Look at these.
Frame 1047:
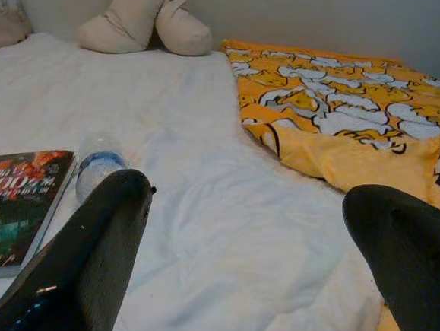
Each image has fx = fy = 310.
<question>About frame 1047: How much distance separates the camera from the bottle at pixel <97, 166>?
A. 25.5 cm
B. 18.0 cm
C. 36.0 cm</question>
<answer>C.</answer>
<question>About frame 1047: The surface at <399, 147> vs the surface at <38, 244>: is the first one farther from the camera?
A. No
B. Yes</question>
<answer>B.</answer>
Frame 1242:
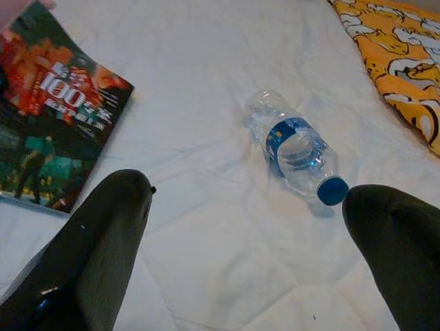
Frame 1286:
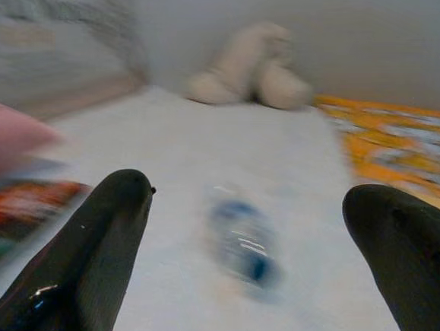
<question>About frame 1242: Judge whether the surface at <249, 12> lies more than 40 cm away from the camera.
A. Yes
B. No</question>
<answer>A.</answer>
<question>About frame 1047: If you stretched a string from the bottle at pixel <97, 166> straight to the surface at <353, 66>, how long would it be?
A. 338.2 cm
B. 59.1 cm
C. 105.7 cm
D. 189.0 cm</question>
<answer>C.</answer>
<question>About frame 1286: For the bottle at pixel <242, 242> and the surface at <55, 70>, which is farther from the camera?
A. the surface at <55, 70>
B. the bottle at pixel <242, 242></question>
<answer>A.</answer>
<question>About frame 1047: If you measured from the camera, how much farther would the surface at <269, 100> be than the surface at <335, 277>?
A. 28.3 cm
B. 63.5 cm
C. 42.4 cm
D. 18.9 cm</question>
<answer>C.</answer>
